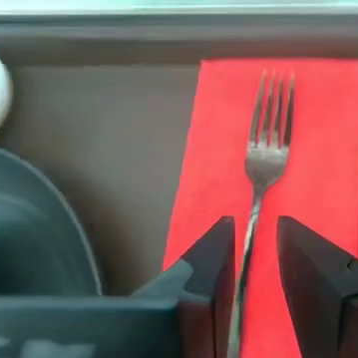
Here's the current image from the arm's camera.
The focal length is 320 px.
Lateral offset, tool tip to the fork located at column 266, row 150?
Right by 1.2cm
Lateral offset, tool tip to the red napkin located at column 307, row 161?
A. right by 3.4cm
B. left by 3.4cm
A
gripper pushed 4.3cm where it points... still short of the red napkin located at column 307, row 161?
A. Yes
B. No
A
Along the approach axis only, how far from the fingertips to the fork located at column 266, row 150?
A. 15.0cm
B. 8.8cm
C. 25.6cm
B
